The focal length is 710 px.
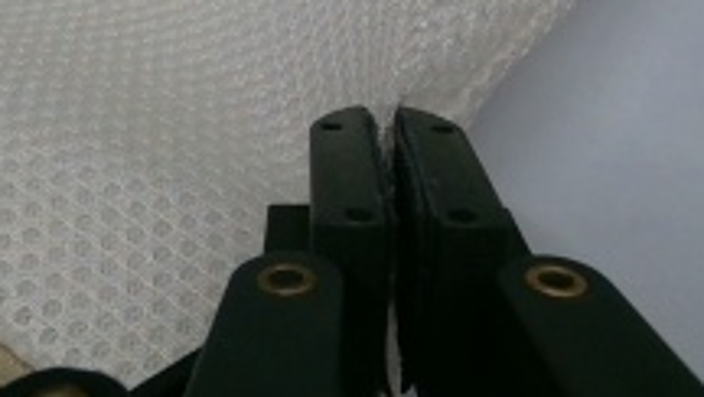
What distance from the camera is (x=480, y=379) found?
0.081 m

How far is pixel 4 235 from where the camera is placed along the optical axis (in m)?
0.105

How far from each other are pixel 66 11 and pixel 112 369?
8.7cm

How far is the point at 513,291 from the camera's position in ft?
0.237

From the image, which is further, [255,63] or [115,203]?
[255,63]

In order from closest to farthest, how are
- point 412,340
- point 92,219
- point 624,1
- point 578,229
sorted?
point 412,340 → point 92,219 → point 578,229 → point 624,1

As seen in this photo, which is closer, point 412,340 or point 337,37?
point 412,340

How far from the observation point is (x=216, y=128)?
0.126 metres

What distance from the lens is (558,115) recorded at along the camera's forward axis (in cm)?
14.0

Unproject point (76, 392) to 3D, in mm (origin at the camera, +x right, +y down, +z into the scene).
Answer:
(-24, 17, 61)

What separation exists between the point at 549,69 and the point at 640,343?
8.8 cm

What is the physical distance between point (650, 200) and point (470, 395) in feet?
0.227

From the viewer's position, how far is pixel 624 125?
0.140 metres

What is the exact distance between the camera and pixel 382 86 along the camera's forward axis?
4.76 inches

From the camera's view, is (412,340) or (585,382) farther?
(412,340)

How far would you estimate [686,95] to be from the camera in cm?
14.3

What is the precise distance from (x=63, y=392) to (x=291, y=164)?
65 mm

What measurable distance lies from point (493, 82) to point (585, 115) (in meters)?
0.022

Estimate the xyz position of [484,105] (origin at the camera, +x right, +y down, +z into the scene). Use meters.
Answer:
(0.024, -0.017, 0.131)

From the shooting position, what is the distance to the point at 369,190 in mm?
85

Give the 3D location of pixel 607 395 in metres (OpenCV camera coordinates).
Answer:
(0.020, 0.016, 0.059)

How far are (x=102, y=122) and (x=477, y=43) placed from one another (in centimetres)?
6.8

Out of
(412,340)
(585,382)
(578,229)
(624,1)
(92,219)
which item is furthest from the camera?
(624,1)
